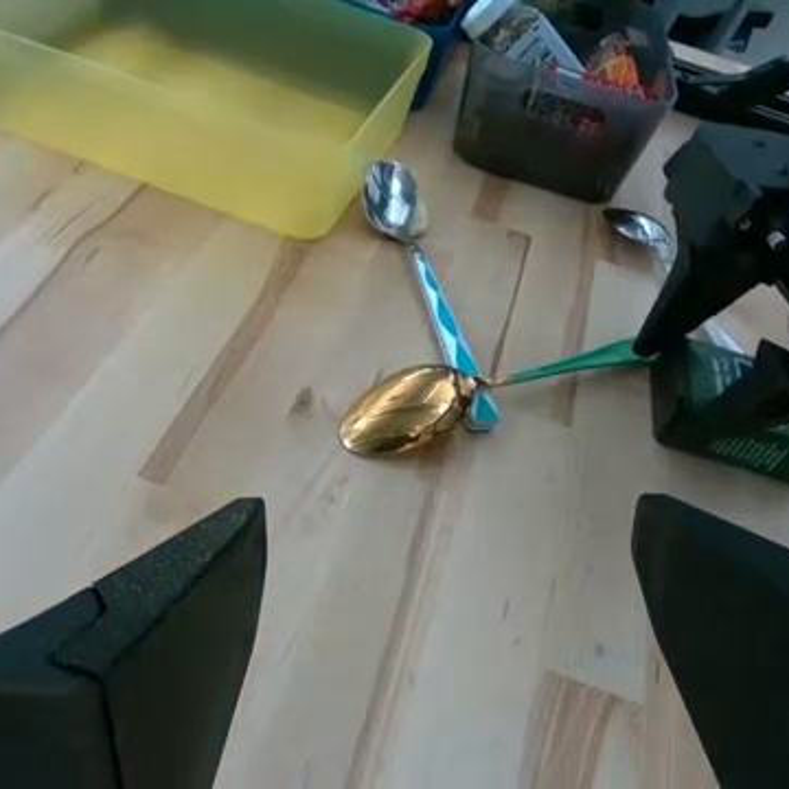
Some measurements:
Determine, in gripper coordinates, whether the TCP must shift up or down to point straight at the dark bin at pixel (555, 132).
up
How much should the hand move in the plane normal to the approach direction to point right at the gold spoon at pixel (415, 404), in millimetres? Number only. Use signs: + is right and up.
1, -56
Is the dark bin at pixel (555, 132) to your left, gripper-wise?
no
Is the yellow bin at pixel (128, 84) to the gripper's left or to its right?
left
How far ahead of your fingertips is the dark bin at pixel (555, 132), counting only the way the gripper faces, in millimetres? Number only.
410
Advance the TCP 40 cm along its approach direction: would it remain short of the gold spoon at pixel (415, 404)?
no
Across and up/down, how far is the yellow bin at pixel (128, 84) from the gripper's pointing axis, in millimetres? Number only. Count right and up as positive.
-149, 85
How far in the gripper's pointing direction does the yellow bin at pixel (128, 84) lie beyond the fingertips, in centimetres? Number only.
30.9
